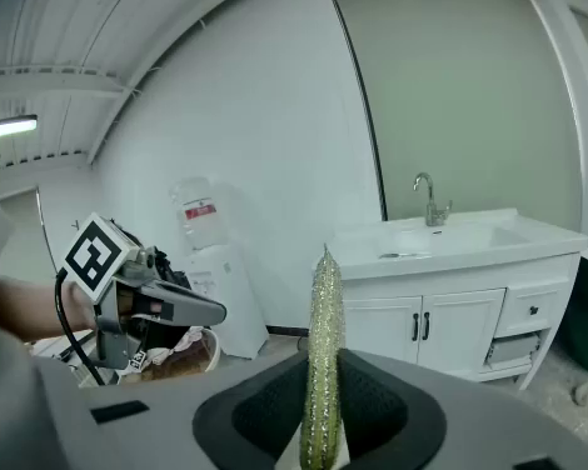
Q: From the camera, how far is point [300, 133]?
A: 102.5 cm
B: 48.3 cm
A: A
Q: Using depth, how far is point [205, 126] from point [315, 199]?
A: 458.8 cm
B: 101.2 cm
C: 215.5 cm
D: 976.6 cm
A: B
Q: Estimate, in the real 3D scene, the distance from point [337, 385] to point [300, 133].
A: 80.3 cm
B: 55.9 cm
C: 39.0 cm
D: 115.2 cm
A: D
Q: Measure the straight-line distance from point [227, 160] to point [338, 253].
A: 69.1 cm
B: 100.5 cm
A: B
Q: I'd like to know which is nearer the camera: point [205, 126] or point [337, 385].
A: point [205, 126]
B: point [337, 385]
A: B
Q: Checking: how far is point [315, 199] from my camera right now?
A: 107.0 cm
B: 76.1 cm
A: A
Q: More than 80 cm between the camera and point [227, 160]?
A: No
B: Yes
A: B
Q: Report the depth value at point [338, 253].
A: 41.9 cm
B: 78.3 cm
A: B
